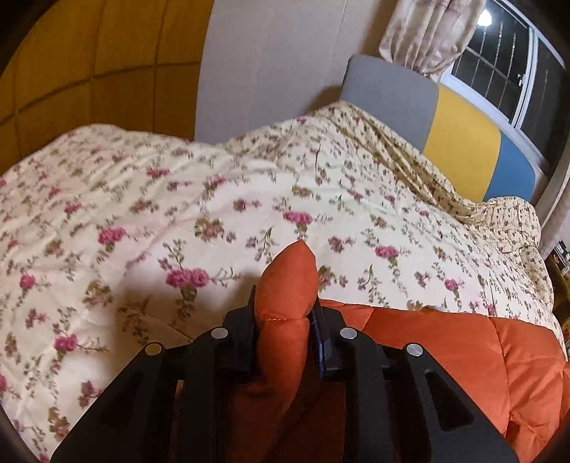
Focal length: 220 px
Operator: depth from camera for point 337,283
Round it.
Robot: around 18 centimetres
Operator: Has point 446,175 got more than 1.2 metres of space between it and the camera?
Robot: no
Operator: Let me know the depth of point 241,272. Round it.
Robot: around 17 centimetres
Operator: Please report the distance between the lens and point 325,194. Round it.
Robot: around 28 centimetres
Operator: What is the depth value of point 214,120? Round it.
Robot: around 131 centimetres
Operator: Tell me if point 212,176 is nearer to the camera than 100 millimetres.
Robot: no
